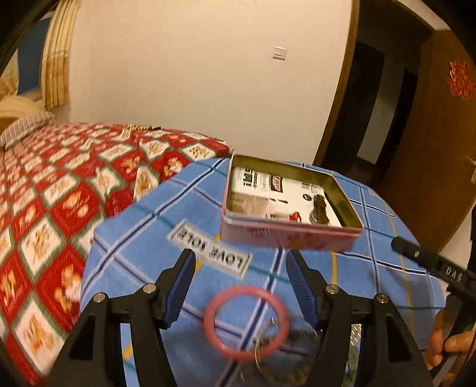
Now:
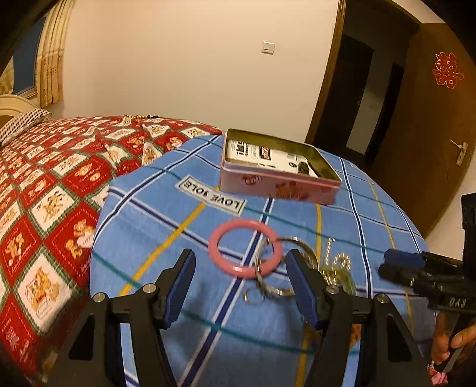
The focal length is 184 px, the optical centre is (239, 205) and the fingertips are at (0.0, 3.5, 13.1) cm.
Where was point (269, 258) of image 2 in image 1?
[274, 335]
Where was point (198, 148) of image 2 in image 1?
[198, 178]
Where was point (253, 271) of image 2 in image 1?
[253, 355]
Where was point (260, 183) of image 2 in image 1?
[269, 235]
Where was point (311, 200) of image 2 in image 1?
[327, 248]
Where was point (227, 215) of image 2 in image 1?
[227, 277]
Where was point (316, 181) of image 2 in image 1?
[335, 231]
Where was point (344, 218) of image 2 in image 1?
[361, 270]
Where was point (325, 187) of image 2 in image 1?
[344, 236]
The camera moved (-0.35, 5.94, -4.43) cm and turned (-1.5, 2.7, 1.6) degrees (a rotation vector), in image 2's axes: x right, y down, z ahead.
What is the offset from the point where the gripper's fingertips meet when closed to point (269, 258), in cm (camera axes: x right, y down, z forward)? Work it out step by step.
In image 1: (274, 335)
Lens distortion: too large to triangulate
Depth by eye: about 18.3 cm
Right of the camera: about 3.1 cm
Down from the camera: about 5.5 cm
Offset = (right, down, depth) - fingertips = (3.1, 5.5, 18.3) - (0.0, 3.5, 13.1) = (3.1, 2.0, 5.2) cm
Between the fingers? no
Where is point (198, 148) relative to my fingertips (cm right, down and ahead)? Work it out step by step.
In image 1: (198, 178)
Lens distortion: too large to triangulate
Depth by eye: about 33.5 cm
Right of the camera: about -8.0 cm
Down from the camera: about -10.9 cm
Offset = (right, down, depth) - fingertips = (-8.0, -10.9, 33.5) - (0.0, 3.5, 13.1) = (-8.0, -14.4, 20.4) cm
Between the fingers? no
